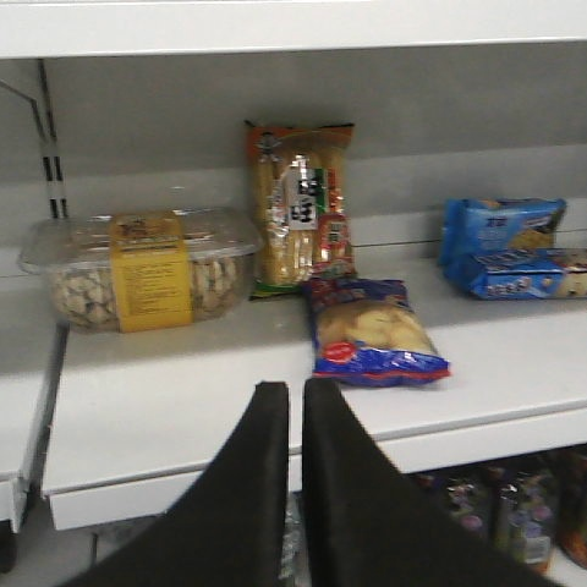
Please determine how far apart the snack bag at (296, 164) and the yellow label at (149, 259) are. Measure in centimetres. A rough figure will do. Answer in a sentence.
The snack bag at (296, 164) and the yellow label at (149, 259) are 21 centimetres apart.
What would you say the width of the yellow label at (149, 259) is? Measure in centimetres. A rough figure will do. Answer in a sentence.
The real-world width of the yellow label at (149, 259) is close to 7 centimetres.
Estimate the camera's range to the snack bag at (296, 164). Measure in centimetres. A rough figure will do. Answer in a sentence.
The estimated depth of the snack bag at (296, 164) from the camera is 70 centimetres.
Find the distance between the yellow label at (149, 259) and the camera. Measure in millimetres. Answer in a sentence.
The yellow label at (149, 259) is at a depth of 589 millimetres.
